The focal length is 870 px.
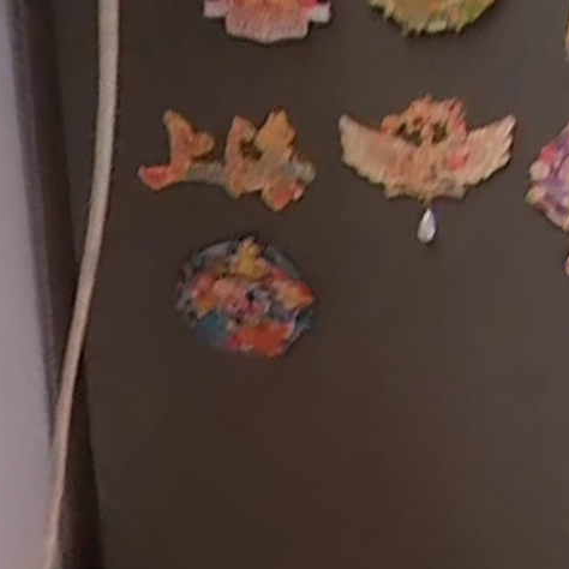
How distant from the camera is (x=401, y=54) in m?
0.48

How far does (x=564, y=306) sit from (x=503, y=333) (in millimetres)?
55

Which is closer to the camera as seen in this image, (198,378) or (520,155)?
(520,155)

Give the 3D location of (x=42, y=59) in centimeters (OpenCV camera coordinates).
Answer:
(-14.5, -13.6, 53.3)

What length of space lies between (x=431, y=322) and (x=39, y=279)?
0.936ft

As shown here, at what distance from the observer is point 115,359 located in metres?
0.77

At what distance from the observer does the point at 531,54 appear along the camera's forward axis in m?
0.46

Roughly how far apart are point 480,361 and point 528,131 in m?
0.19

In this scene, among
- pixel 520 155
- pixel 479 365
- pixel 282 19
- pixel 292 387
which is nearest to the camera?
pixel 282 19

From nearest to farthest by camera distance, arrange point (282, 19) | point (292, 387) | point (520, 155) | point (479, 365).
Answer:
point (282, 19) < point (520, 155) < point (479, 365) < point (292, 387)

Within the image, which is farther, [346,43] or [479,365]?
[479,365]

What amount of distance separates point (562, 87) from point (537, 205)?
7.0 cm

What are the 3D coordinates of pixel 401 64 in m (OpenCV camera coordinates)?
(0.066, -0.124, 0.487)

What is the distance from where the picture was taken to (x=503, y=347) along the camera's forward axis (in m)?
0.66

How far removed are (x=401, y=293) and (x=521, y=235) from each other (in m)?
0.12

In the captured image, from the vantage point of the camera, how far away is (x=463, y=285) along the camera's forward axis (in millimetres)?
606

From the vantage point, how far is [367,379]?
721 mm

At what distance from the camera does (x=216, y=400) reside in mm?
776

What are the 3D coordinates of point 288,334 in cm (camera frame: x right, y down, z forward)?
(0.3, 3.3, 58.2)

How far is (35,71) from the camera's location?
1.780 feet

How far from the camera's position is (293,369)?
0.73 m

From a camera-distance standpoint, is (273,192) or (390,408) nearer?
(273,192)

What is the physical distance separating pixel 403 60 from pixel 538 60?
73mm
